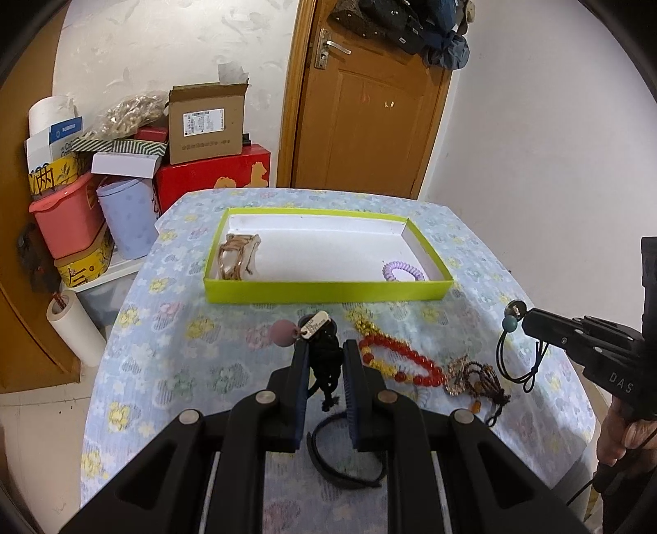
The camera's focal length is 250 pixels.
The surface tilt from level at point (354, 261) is 0 deg.
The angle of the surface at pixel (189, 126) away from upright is 1 deg.
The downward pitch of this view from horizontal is 38 deg.
